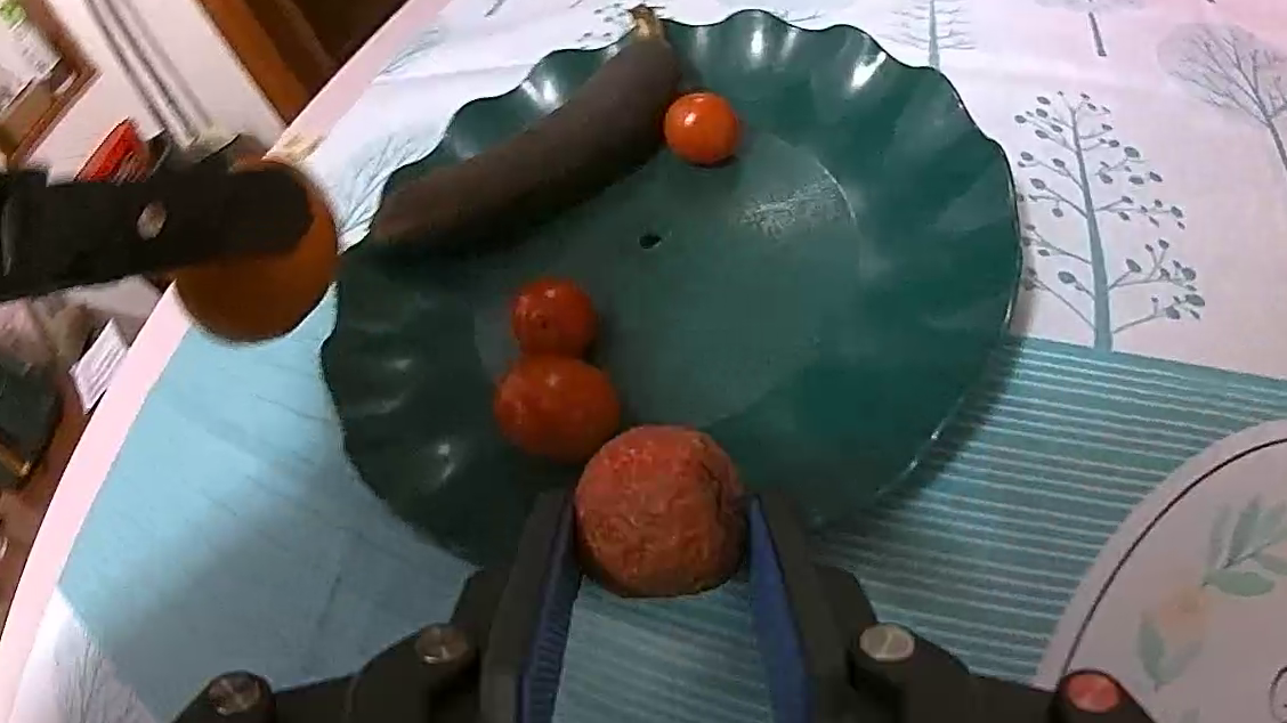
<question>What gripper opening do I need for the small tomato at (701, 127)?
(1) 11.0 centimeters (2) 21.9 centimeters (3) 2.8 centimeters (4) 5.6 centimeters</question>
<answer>3</answer>
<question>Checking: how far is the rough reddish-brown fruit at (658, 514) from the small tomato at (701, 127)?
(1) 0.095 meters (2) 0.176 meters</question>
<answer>2</answer>
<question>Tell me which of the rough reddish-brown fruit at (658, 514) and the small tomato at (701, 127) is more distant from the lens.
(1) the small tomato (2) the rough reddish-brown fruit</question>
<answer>1</answer>
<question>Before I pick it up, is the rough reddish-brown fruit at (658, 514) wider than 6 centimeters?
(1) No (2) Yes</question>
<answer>1</answer>
